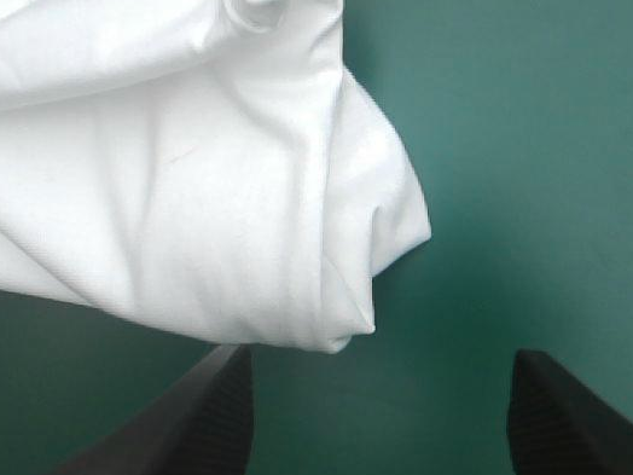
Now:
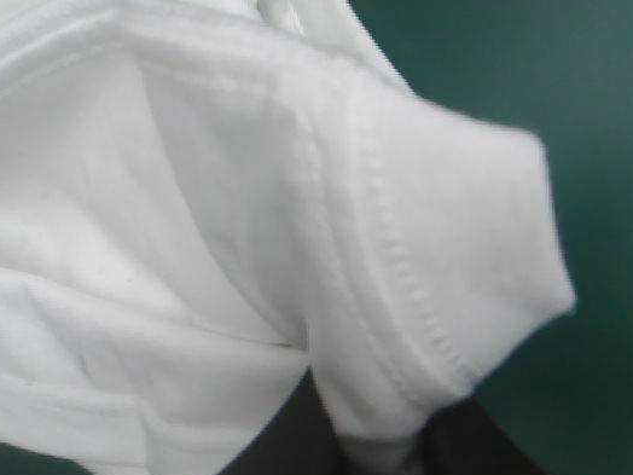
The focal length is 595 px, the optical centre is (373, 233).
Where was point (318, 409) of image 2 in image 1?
on the gripper
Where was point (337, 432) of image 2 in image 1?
on the gripper
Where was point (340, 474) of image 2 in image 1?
on the gripper
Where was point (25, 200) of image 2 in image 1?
out of view
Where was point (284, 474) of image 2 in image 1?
on the gripper
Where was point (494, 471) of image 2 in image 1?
on the gripper
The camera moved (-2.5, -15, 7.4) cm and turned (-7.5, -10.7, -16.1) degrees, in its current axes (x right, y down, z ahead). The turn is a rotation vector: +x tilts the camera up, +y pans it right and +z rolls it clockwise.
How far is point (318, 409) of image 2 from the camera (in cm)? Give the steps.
Same point in image 1: it moves with the camera, so can't triangulate
Depth ~ 9.2 cm
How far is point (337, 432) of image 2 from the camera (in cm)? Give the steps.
Same point in image 1: it moves with the camera, so can't triangulate
Depth ~ 8.9 cm
